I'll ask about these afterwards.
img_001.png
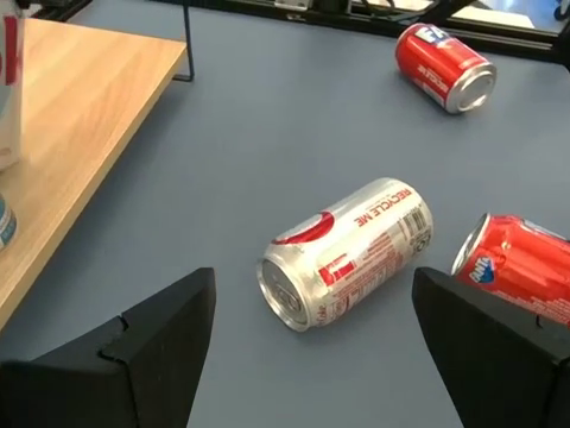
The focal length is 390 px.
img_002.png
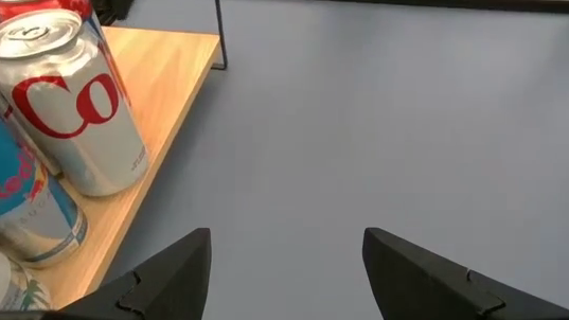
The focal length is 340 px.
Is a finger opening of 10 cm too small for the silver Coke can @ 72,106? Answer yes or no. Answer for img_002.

No.

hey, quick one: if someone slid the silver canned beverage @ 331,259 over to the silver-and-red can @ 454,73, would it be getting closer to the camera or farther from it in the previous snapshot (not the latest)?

farther

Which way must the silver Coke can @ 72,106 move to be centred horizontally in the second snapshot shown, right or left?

right

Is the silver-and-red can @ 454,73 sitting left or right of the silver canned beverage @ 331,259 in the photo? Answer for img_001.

right

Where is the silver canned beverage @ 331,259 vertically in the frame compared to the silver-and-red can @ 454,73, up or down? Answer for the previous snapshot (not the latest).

down

